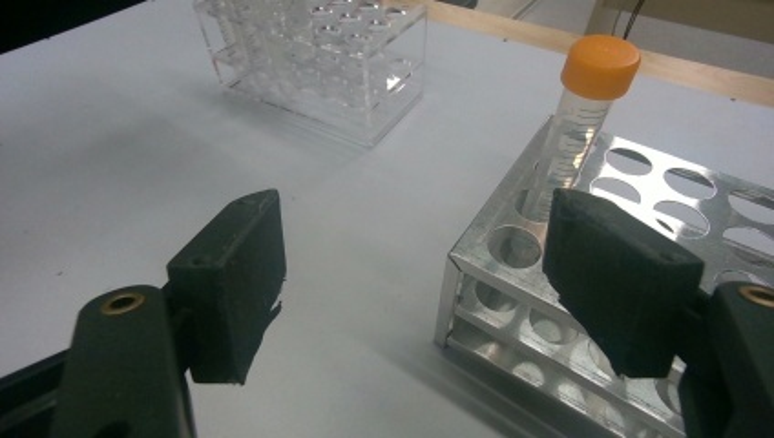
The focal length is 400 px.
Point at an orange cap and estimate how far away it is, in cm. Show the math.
Position in the image: (603, 57)
Edges: (569, 57), (631, 77)
Span in pixels = sqrt((631 - 569)**2 + (77 - 57)**2) = 65 px
Actual span ~ 1.9 cm
Depth = focal length * actual span / span in pixels = 400 * 1.9 / 65 = 11.7 cm
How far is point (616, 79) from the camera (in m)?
0.12
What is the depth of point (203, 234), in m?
0.08
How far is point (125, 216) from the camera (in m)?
0.25
